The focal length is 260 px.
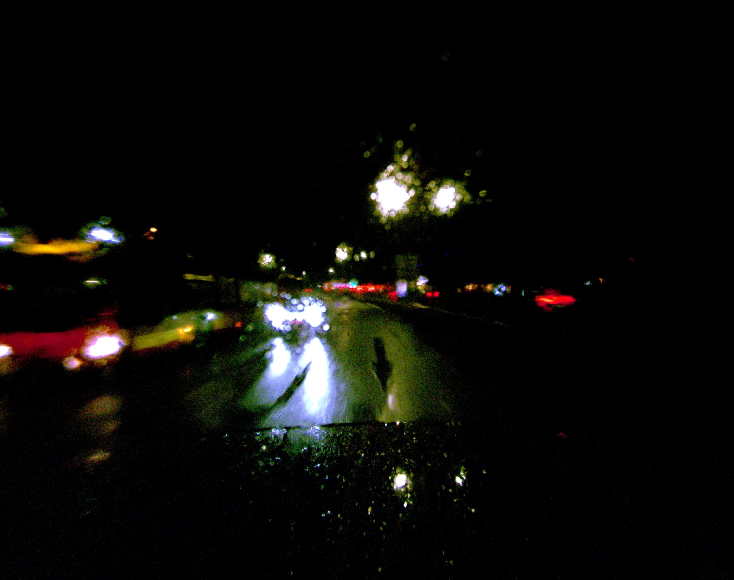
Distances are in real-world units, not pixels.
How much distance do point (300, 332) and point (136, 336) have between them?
5.23 metres

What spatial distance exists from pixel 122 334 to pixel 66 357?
34.5 inches

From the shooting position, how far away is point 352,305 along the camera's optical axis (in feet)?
107

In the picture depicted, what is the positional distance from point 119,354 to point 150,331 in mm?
811

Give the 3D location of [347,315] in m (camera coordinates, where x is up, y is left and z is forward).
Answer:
(-1.65, 1.50, 18.69)

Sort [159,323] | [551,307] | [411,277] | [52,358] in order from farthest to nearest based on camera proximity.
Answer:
[411,277] → [551,307] → [159,323] → [52,358]

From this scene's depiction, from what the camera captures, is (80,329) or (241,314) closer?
(80,329)

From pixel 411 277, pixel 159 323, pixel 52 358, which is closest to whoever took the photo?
pixel 52 358

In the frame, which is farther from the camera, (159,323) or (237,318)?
(237,318)

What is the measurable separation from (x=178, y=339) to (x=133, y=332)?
1.33 m

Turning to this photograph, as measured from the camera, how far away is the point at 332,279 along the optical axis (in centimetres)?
7608

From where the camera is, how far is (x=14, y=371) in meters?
4.72

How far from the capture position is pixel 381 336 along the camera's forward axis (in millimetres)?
9664

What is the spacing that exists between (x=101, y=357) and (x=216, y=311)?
3.37 metres

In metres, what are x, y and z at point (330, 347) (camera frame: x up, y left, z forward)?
(-1.68, 1.17, 8.00)

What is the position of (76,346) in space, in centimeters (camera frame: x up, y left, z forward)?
(-99, 543, 480)

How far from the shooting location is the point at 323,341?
9.01m

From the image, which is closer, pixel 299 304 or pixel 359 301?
pixel 299 304

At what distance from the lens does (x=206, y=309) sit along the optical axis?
7812 millimetres

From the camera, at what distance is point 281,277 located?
15533mm

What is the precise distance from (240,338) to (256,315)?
1.50 meters

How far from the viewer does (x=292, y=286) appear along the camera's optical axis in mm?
10319

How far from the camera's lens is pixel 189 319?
7086 millimetres
